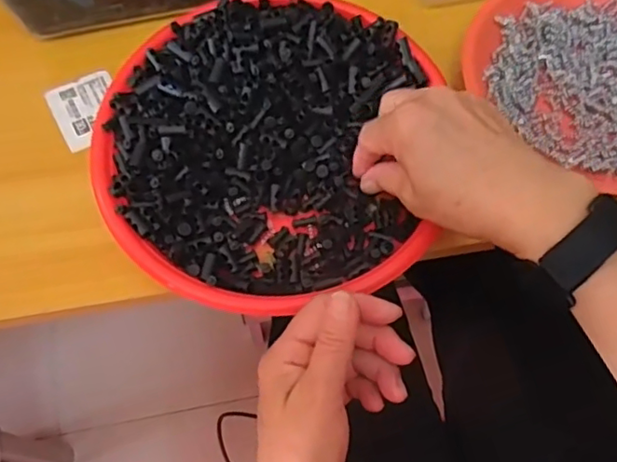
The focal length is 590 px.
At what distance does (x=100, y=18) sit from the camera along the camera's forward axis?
0.492 m

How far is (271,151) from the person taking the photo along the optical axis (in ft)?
1.333

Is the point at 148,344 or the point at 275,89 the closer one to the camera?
the point at 275,89

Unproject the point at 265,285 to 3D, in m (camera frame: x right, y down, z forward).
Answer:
(-0.027, 0.037, 0.375)

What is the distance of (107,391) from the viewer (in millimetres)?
916

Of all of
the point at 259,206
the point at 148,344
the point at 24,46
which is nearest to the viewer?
the point at 259,206

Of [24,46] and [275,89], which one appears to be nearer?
[275,89]

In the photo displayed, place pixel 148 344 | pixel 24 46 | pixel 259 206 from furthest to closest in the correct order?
pixel 148 344, pixel 24 46, pixel 259 206

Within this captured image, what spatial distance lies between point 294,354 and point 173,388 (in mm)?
709

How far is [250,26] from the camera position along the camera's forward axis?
433mm

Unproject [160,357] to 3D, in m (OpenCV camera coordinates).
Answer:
(-0.240, 0.213, 0.961)

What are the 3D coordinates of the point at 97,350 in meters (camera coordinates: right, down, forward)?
(-0.327, 0.194, 0.924)

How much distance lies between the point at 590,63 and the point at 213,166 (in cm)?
29.1

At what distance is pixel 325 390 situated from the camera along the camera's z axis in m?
0.289

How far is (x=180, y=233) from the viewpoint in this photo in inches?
15.37

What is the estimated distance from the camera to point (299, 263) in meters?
0.387

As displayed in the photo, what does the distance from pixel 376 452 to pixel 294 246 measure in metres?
0.218

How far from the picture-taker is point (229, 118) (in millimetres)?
411

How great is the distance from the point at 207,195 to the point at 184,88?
2.85 inches

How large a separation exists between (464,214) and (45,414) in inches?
30.48

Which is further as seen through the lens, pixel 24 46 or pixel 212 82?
pixel 24 46

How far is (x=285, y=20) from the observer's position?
434 mm

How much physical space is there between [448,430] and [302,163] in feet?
0.875
